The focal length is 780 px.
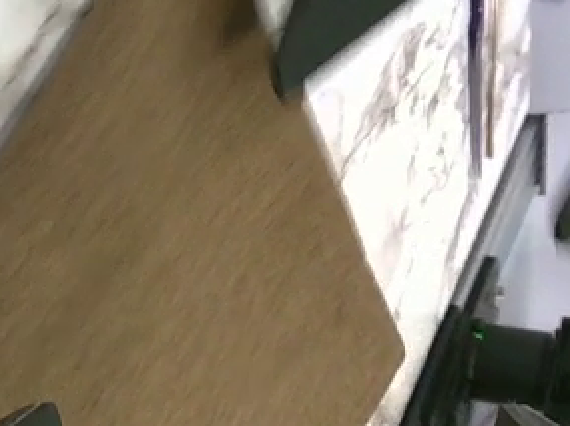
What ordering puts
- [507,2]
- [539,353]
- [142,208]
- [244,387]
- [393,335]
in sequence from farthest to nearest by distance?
[507,2], [539,353], [393,335], [244,387], [142,208]

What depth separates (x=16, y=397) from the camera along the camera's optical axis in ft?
0.58

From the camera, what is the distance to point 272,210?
285 mm

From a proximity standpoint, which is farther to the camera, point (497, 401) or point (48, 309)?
point (497, 401)

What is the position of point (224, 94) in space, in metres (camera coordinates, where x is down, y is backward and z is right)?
(-0.035, -0.246, -0.018)

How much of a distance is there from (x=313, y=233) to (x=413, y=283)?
173mm

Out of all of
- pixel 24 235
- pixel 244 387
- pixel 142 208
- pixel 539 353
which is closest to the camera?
pixel 24 235

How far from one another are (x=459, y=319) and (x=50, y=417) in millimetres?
463

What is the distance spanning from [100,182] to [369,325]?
8.41 inches

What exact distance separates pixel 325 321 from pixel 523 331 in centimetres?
30.8

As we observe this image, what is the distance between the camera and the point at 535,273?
0.90 meters

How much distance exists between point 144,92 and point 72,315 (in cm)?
6.2

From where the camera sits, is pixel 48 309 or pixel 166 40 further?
pixel 166 40

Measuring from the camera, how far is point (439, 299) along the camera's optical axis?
537mm

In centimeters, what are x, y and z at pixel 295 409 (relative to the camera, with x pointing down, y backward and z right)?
(8.2, -31.9, 0.5)

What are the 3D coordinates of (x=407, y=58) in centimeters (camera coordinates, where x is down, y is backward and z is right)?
(-7.9, -41.9, 6.4)

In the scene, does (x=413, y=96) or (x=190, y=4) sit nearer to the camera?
(x=190, y=4)

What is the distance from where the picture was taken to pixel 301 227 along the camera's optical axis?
0.31 m

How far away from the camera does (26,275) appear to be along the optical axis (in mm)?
180

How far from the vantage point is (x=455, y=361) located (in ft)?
1.84

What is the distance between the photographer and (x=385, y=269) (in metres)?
0.42

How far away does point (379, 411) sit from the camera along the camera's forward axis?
1.437ft

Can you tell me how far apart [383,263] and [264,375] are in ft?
0.48
